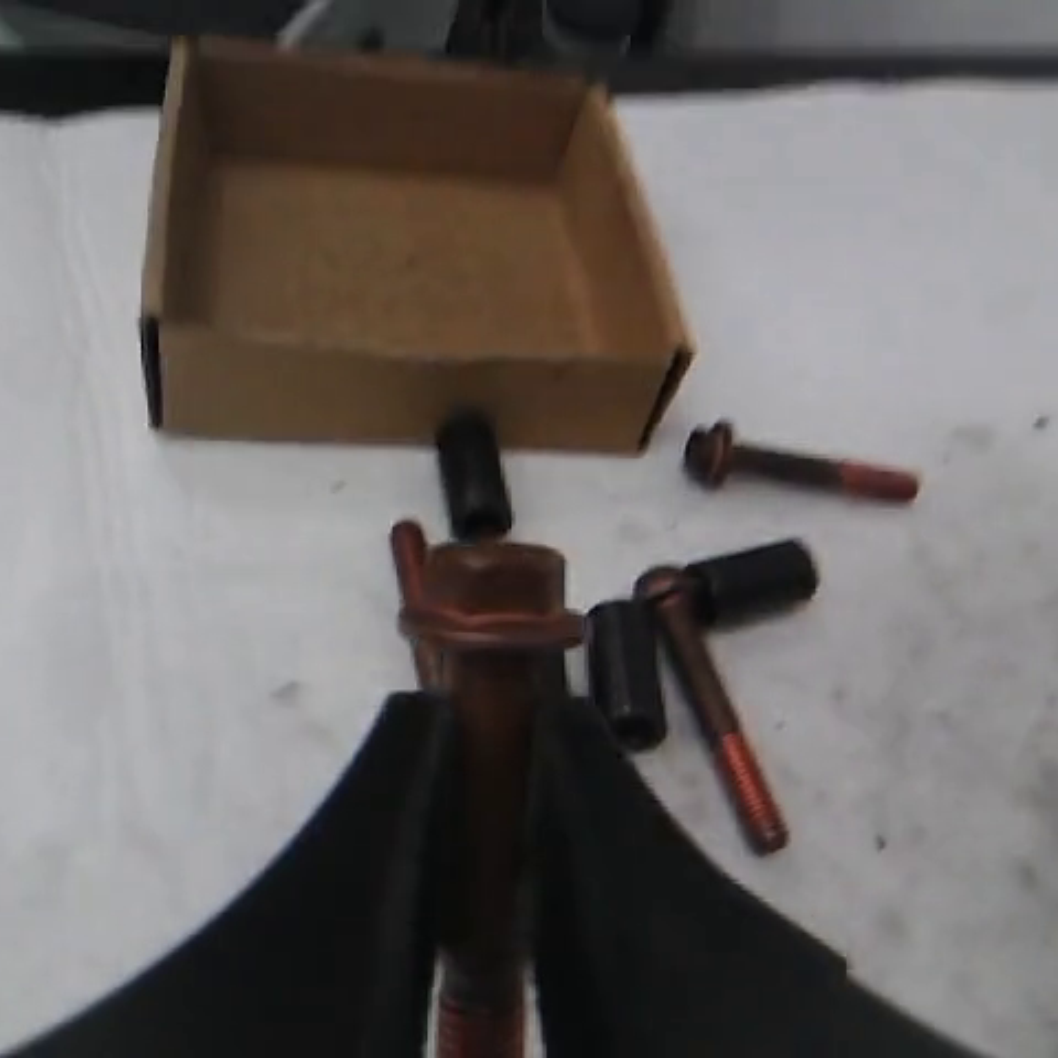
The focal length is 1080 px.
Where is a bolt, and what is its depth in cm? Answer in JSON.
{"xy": [713, 452], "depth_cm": 33.1}
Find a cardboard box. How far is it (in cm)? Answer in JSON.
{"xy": [395, 243], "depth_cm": 40.5}
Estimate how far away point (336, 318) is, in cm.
36.8
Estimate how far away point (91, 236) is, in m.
0.381
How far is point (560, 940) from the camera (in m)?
0.093
